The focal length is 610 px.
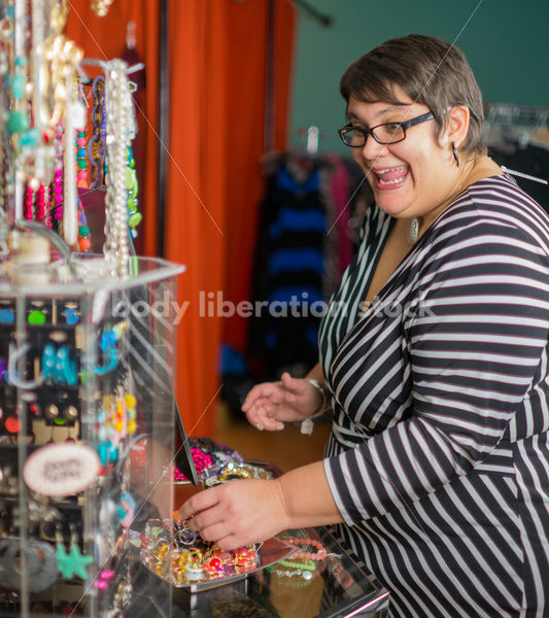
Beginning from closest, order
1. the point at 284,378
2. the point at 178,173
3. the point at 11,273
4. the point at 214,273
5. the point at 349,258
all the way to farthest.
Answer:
the point at 11,273, the point at 284,378, the point at 178,173, the point at 214,273, the point at 349,258

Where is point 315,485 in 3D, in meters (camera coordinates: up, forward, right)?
(-0.24, 0.84, 0.06)

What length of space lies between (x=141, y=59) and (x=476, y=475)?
1.51m

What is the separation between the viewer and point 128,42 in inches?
65.8

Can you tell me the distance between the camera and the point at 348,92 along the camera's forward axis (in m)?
1.02

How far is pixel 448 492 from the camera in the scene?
90 cm

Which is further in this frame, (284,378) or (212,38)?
(212,38)

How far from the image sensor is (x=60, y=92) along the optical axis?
2.09 ft

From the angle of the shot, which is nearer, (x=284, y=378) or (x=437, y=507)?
(x=437, y=507)

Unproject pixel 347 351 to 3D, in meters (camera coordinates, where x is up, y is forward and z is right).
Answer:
(-0.07, 0.98, 0.12)

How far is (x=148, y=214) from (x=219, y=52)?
884mm

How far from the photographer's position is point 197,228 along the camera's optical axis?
232 centimetres

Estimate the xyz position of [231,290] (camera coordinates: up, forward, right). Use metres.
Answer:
(0.10, 3.49, -0.25)

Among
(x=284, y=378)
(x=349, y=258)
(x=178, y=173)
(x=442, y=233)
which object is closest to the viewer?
(x=442, y=233)

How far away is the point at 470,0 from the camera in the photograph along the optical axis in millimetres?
2191

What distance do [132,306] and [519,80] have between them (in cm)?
264

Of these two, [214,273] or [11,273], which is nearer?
[11,273]

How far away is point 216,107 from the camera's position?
2.56 metres

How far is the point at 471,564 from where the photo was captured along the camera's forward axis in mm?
901

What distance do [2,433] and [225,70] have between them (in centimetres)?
235

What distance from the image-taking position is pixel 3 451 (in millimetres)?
645

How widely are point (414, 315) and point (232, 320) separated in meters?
2.74

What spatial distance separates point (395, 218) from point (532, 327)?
1.63 ft
